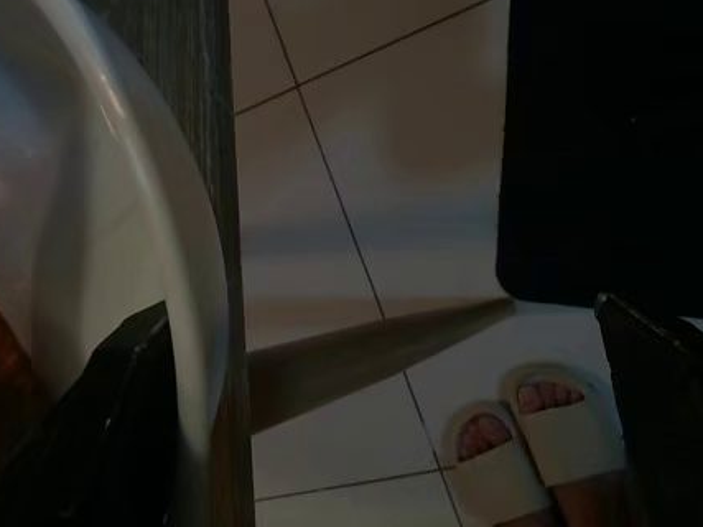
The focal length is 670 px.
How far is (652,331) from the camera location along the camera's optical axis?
3.64 inches

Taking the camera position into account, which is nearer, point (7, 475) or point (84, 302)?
point (7, 475)

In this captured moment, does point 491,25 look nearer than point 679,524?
No

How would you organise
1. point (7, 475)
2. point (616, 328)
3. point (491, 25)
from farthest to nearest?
point (491, 25)
point (616, 328)
point (7, 475)

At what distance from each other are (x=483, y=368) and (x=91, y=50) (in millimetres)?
845

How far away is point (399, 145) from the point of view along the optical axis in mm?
859

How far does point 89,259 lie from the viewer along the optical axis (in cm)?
11.6

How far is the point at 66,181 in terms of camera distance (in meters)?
0.115

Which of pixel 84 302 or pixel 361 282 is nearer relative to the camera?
pixel 84 302

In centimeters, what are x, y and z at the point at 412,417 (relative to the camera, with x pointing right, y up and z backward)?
(8.4, -21.1, -92.9)

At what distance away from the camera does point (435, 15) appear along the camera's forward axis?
0.817m

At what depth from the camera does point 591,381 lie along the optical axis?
32.86 inches

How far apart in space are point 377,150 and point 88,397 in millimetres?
813

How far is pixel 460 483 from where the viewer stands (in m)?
0.925

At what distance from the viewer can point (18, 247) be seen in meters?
0.119

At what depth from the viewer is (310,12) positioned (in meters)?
0.860

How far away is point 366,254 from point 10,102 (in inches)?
31.27

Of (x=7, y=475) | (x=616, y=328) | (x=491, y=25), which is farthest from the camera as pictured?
(x=491, y=25)

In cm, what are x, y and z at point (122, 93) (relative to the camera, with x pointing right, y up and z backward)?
(-2.5, 1.9, -7.4)

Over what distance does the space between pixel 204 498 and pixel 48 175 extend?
64 mm

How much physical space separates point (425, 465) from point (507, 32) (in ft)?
1.916

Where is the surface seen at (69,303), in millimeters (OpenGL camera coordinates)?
(-50, -7, -119)

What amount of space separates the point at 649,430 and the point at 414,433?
86.9 centimetres
